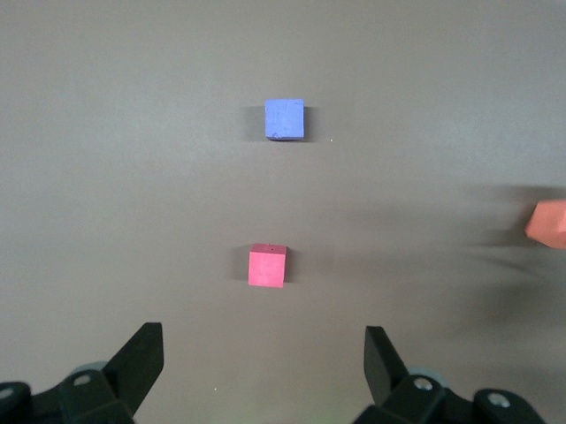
Picture-wise, does getting the purple-blue cube at column 284, row 112 to the pinkish-red cube at column 266, row 256 require moving it down or up?
(A) down
(B) up

A

Assess: is the purple-blue cube at column 284, row 112 too wide for a finger spread of 8cm?
(A) Yes
(B) No

B

Suppose the fingers open to 13cm. Is the pinkish-red cube at column 266, row 256 narrow enough to slip between them?
(A) Yes
(B) No

A

